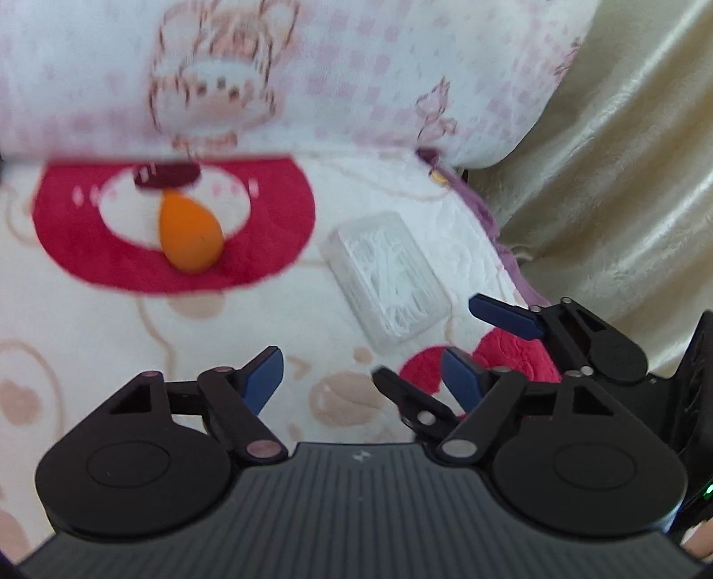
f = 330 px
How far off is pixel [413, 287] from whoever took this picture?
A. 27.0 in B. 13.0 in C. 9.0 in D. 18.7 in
C
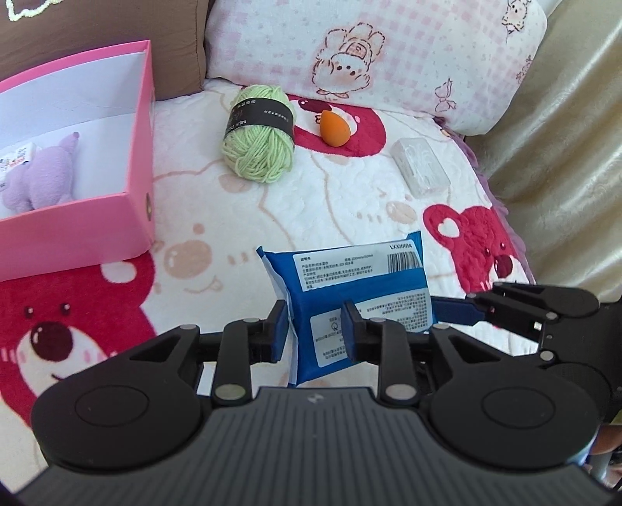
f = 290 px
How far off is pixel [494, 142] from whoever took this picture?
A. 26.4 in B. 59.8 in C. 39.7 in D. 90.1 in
A
